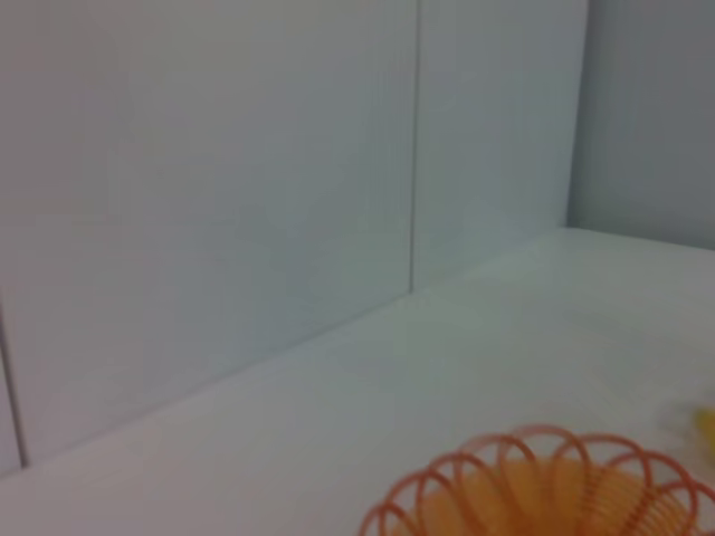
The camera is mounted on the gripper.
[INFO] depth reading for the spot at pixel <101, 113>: 387 millimetres
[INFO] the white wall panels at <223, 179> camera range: 463 millimetres
